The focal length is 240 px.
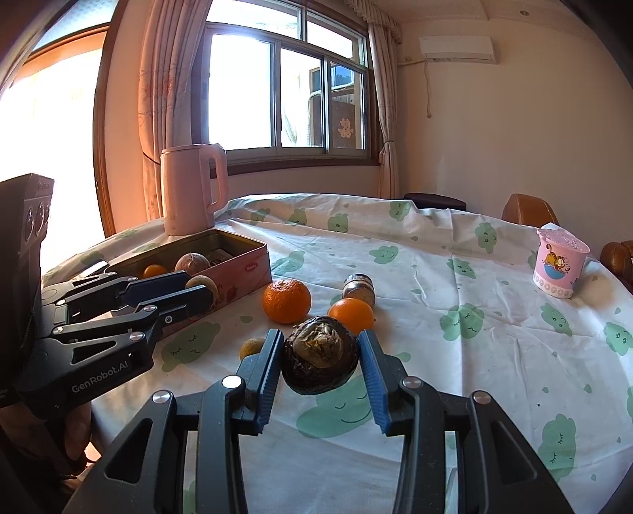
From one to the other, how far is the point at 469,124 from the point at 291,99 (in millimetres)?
1697

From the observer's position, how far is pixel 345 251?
1.269ft

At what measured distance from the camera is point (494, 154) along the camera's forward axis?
1655 mm

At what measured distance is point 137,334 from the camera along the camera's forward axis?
0.290 feet

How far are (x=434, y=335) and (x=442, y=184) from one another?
2486 millimetres

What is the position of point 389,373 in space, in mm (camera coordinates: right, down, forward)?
(26, 37, 81)

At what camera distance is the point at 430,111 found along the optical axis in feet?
6.270

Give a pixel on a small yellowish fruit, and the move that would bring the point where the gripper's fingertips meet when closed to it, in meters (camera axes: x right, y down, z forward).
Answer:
(252, 347), offset (-0.050, 0.018, 0.038)

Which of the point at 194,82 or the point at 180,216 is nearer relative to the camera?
the point at 180,216

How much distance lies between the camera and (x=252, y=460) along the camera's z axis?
0.346ft

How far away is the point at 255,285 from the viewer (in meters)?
0.282

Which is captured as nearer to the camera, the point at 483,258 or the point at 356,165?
the point at 483,258

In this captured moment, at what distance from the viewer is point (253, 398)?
7.1cm

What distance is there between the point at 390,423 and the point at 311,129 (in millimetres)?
2025

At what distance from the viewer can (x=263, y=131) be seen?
1.408 meters

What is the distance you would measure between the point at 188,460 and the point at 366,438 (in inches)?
4.28

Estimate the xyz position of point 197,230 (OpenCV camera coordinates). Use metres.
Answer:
(-0.290, -0.101, 0.524)

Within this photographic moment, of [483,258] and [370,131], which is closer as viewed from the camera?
[483,258]
